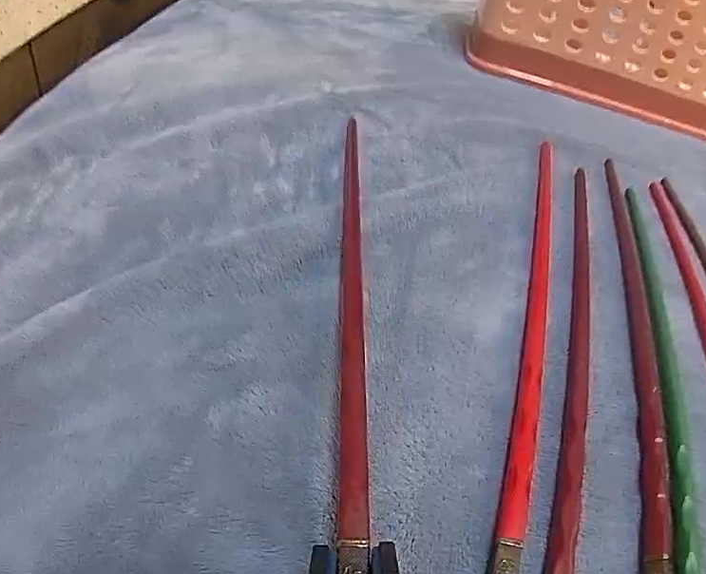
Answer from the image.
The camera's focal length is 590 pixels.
Between point (686, 64) and point (132, 487), the one lying at greater depth is point (686, 64).
Relative to point (290, 550), point (168, 161) is further back by eleven centimetres.
Between point (596, 559) and point (178, 370), the object deeper in the scene is point (178, 370).
From the lens, point (162, 447) is about fifteen centimetres away.
The distance separating point (132, 487) and point (686, 64) is roughly thirty-six centimetres.
Taking depth into account, point (162, 447) and point (168, 161) are thirteen centimetres apart.
